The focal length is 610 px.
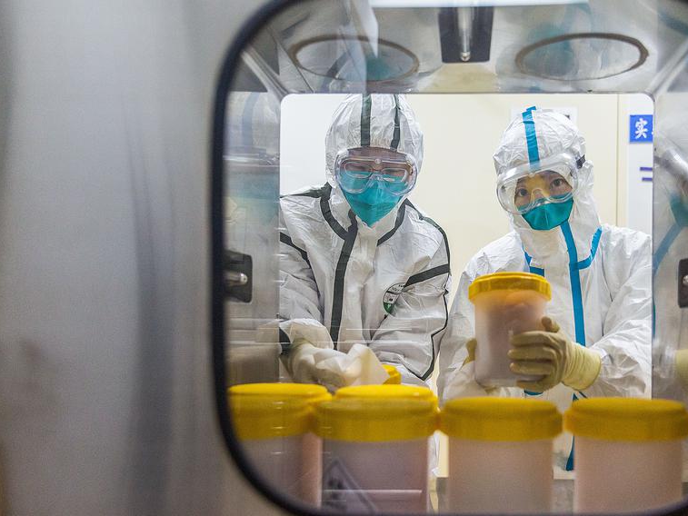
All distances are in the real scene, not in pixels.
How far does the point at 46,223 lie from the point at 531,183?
109 cm

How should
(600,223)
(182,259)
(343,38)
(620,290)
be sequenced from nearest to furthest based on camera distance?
(182,259), (343,38), (620,290), (600,223)

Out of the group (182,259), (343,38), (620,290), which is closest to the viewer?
(182,259)

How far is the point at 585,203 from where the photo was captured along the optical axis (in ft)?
5.19

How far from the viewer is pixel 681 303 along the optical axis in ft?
2.73

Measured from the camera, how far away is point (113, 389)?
2.24 feet

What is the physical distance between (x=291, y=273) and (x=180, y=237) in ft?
1.73

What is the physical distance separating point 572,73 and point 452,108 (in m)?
0.55

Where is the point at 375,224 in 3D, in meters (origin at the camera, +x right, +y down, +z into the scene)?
(0.07, -0.08, 1.40)

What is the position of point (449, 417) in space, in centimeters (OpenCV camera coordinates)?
(12, 18, 69)

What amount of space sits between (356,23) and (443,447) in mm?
565

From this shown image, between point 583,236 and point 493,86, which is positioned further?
point 583,236

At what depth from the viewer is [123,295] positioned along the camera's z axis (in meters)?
0.68

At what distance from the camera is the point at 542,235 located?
57.5 inches

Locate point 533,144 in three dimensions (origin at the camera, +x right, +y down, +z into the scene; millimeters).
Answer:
(466, -278, 1490)

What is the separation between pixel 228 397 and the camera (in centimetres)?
66

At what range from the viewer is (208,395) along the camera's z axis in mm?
673

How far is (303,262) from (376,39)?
1.85 feet

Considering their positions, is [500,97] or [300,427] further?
[500,97]

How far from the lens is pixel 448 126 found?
4.81ft

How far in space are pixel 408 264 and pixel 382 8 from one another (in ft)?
2.45

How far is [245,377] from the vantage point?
30.6 inches

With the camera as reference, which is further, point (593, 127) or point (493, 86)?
point (593, 127)
